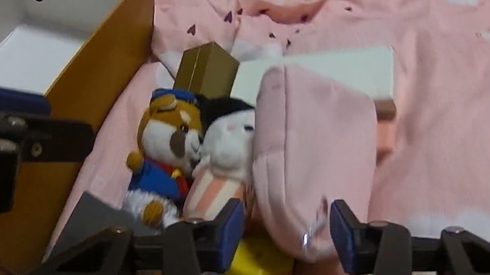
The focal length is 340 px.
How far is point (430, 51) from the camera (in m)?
0.293
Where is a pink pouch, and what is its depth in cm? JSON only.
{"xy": [317, 147], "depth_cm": 21.6}
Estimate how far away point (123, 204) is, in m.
0.249
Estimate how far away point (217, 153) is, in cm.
25.0
